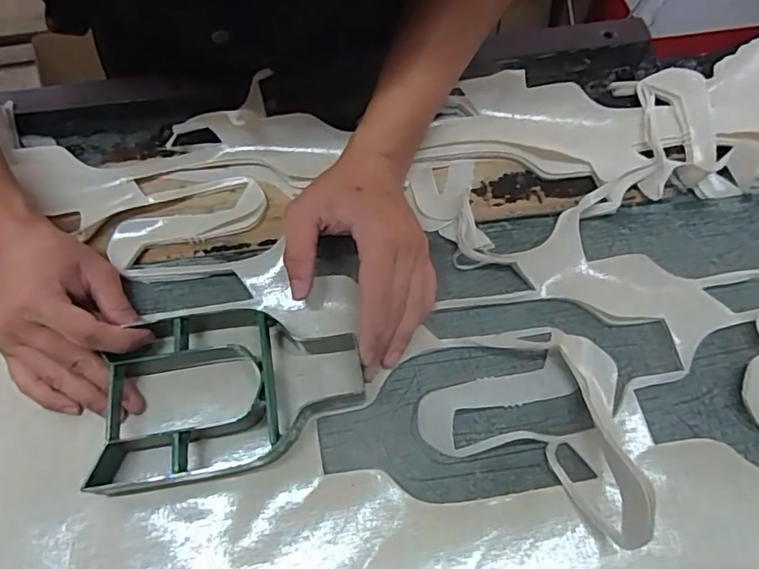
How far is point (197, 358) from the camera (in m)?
0.362
